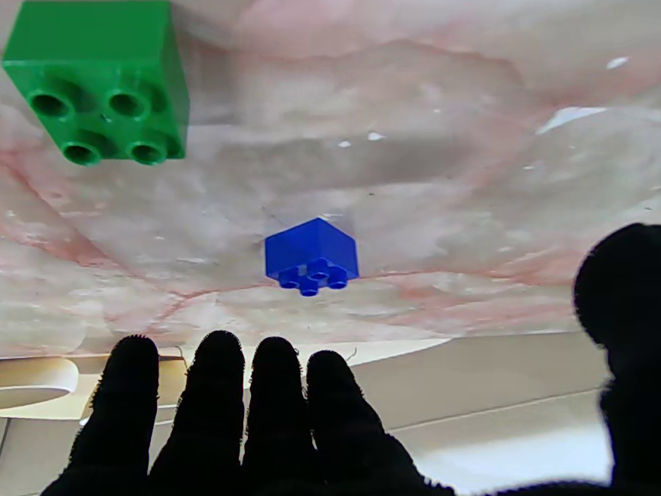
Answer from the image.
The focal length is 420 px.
(1) How far is the small green square brick at 97,78 from where the picture was taken? (in cm) Round it. Number only.
Solution: 8
(2) Estimate the camera's range to the spot at pixel 66,313. (in cm) Round it. Number only.
Solution: 28
(3) The spot at pixel 559,385 vs the spot at pixel 177,201: how much deeper into the scene is the first? (in cm) Round it. Number only.
Solution: 22
(4) i need the depth for the spot at pixel 384,161
(in cm) Round it. Number only.
Solution: 15
(5) What distance separates the spot at pixel 121,180 from the camera? (in cm) Round it. Number only.
Solution: 15
(6) I'd like to know the distance between the spot at pixel 121,180 and the spot at pixel 384,161. (in cm) Round it. Number only.
Solution: 10
